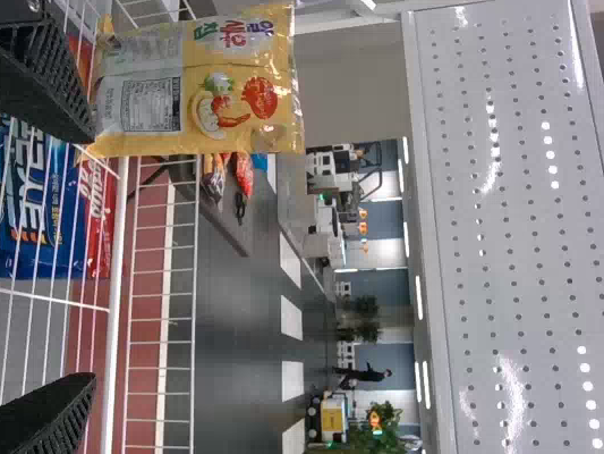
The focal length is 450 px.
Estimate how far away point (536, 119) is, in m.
0.452
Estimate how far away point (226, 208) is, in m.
1.516
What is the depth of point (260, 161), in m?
1.850
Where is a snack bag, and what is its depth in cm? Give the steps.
Pixel: (206, 85)
Endpoints: (94, 81), (295, 78)
Size in the image = sqrt((295 - 94)**2 + (81 - 78)**2) = 201 px
Actual size ~ 21.2 cm
Depth = focal length * actual size / size in the image = 450 * 21.2 / 201 = 47.5 cm
